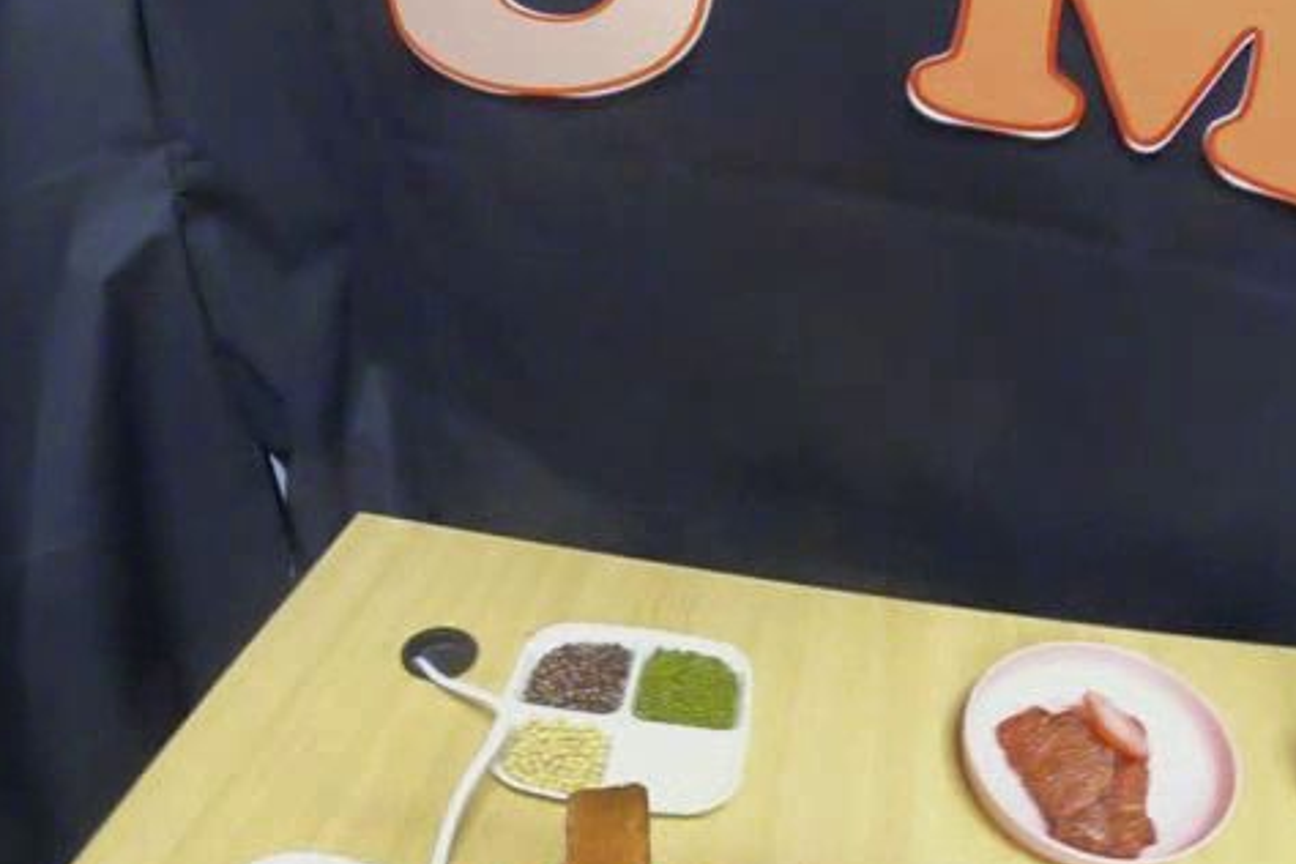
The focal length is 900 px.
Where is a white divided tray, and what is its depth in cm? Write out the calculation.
Location: (682, 758)
Opposite edges: (508, 699), (748, 738)
Span in the image = sqrt((748 - 508)^2 + (738 - 699)^2) = 243 px
Physical span ≈ 15.2 cm
Distance = focal length * physical span / span in the image = 900 * 15.2 / 243 = 56.3 cm
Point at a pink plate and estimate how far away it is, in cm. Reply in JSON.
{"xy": [1048, 671], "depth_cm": 57.0}
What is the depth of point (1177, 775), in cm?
49.5
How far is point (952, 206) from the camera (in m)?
0.561
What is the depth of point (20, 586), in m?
0.734
